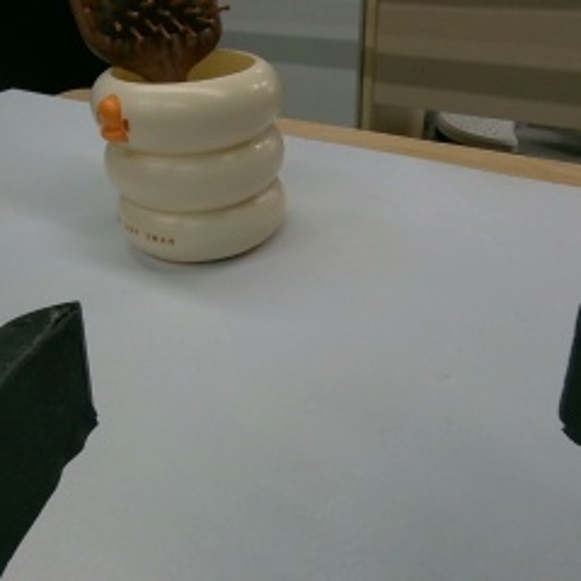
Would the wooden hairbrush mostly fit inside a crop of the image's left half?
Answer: Yes.
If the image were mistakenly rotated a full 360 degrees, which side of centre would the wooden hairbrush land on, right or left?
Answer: Left.
